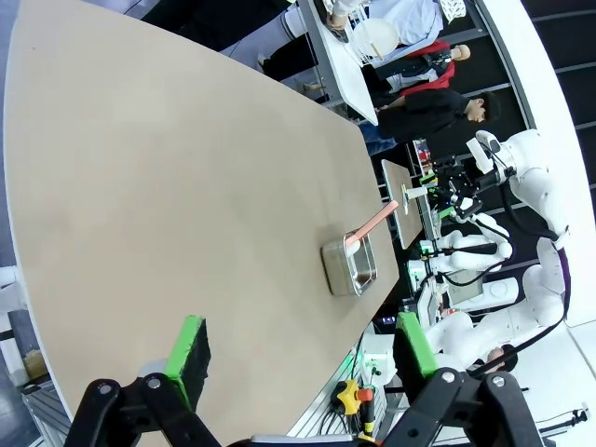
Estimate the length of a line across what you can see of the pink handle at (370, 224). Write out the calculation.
True size ≈ 14.1 cm
Edges: (345, 246), (396, 202)
Apparent size = sqrt((396 - 345)^2 + (246 - 202)^2) = 67 px
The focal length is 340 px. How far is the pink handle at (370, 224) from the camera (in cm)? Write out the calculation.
Depth = focal length * true size / apparent size = 340 * 14.1 / 67 = 71.6 cm
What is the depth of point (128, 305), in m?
0.279
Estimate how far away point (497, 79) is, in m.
3.974
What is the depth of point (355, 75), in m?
1.510
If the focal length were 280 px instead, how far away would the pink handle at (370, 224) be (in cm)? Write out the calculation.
Depth = focal length * true size / apparent size = 280 * 14.1 / 67 = 58.9 cm
